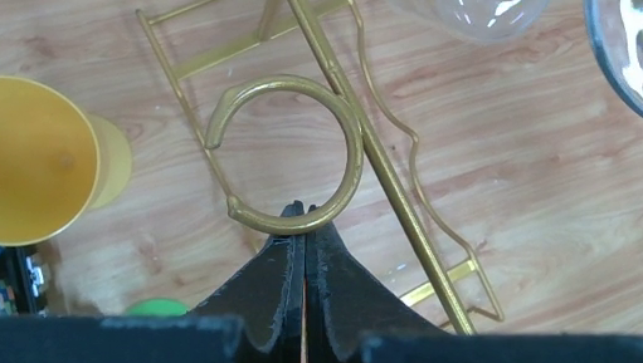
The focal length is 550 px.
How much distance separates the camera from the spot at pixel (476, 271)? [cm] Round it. roughly 49 cm
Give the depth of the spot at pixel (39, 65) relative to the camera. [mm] roughly 408 mm
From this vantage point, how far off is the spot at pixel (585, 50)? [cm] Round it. roughly 51 cm
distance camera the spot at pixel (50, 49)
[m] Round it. roughly 0.41 m
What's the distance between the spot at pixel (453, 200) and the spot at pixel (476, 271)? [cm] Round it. roughly 7 cm
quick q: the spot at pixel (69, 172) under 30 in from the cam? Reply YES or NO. YES
